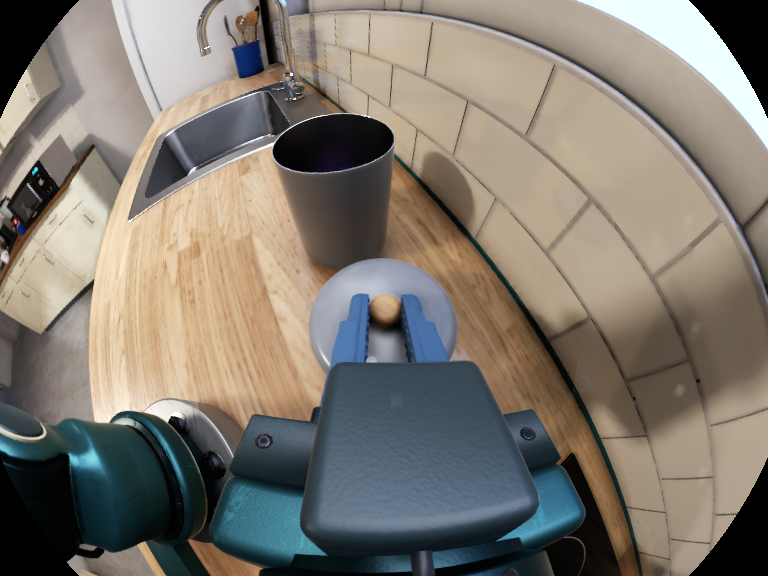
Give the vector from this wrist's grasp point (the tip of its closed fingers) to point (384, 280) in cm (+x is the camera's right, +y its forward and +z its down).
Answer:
(0.0, 1.9, -1.7)

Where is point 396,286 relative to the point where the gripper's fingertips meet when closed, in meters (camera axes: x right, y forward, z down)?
(0.009, 0.016, -0.013)

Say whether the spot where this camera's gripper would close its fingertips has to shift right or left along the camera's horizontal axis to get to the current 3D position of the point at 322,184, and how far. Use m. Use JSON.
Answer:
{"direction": "left", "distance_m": 0.045}

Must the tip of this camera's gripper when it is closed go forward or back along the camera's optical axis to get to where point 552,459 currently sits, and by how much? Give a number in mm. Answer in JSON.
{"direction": "back", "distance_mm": 126}

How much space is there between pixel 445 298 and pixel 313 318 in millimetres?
98

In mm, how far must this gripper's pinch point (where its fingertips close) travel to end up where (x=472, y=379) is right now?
126

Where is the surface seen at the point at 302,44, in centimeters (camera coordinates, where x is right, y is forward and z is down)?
(-23.6, 46.2, -70.5)

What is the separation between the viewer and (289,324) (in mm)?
250

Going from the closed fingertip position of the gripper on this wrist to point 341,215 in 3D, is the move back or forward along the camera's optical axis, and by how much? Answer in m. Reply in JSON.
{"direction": "forward", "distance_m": 0.034}

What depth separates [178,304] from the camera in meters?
0.250

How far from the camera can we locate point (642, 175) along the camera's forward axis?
8.9 cm

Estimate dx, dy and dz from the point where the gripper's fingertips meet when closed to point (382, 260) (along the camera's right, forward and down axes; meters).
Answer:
(-0.002, 0.031, -0.033)

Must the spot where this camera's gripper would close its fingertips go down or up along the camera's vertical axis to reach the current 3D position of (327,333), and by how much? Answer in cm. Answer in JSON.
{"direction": "down", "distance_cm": 2.0}

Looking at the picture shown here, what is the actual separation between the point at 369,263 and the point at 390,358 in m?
0.076

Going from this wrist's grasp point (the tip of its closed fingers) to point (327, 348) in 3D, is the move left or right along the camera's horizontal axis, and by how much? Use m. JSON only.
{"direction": "left", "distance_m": 0.039}

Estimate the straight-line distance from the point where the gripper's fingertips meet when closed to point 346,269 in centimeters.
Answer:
4.7

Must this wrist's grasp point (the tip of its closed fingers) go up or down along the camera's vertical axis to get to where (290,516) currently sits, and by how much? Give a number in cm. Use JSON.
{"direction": "down", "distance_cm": 3.2}

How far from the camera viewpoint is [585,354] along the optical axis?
0.192 metres

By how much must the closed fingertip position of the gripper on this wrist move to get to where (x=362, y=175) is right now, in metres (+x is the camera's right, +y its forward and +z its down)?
(-0.016, 0.005, -0.094)

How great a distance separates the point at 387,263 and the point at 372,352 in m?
0.071
